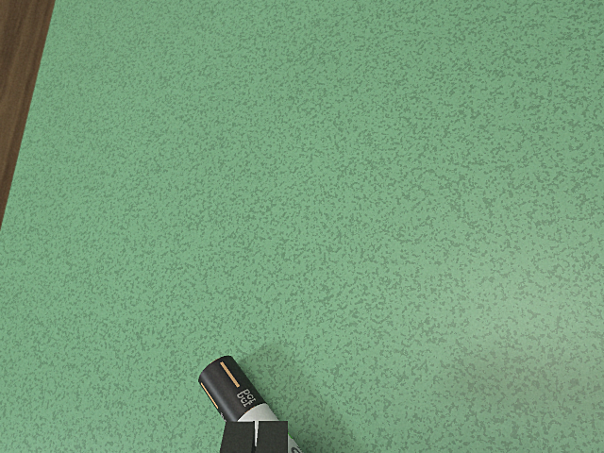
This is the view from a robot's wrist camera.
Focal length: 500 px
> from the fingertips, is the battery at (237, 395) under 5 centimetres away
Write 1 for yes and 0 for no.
1
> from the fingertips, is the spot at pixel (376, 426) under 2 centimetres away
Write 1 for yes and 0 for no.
0
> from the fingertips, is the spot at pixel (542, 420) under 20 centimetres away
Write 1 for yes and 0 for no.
1
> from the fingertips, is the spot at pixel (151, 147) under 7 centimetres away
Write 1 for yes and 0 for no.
0
